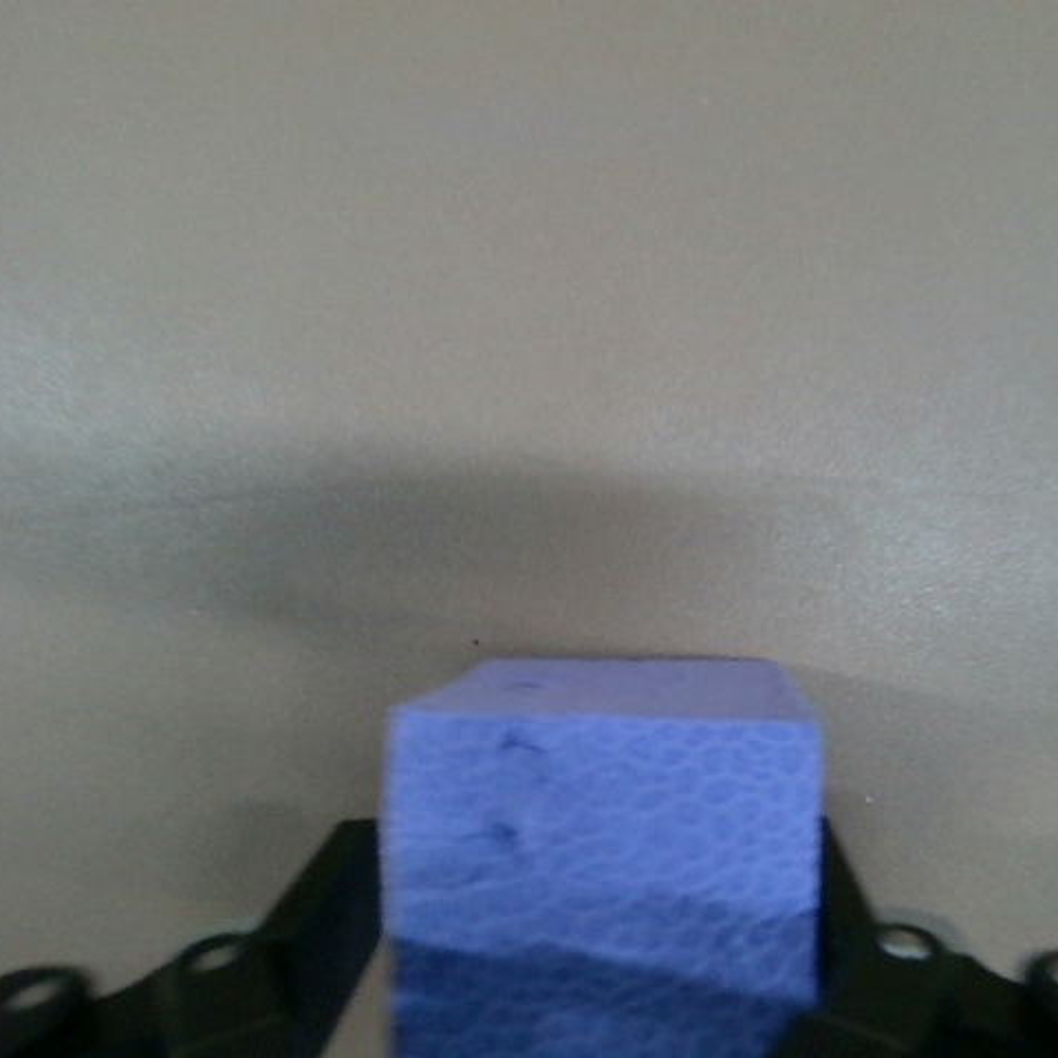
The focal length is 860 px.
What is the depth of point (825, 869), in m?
0.131
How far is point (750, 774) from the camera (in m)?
0.111
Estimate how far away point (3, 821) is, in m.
0.181
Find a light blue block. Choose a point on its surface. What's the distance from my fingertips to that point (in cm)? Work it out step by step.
Where the fingertips would meet: pixel (586, 843), depth ≈ 16.4 cm
Light blue block: pixel (600, 825), depth ≈ 11.1 cm
Ahead = object depth - fingertip depth = 11.1 - 16.4 = -5.3 cm
Right of the fingertips ≈ 0.5 cm
Down from the fingertips ≈ -2.1 cm
Distance = √(ahead² + right² + down²) = √((-5.3)² + 0.5² + (-2.1)²) = 5.7 cm
